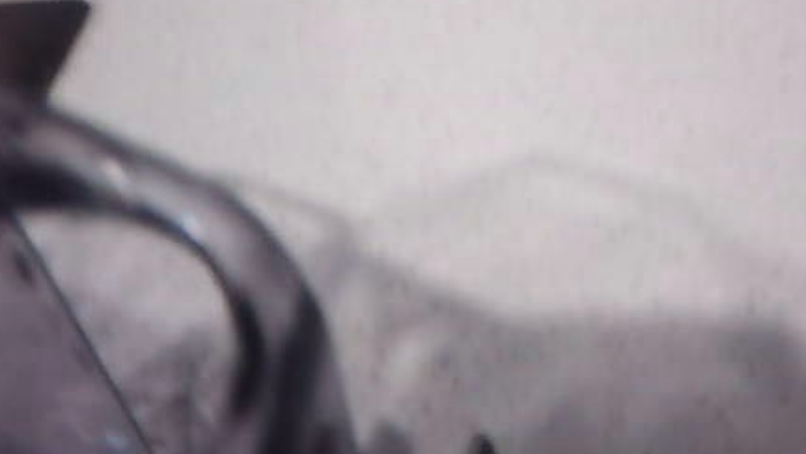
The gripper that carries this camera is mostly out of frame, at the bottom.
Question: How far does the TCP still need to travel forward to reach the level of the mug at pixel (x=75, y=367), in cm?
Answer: 4.6

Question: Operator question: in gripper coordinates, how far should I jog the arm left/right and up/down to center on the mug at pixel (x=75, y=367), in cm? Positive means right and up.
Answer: -6.2, -3.8

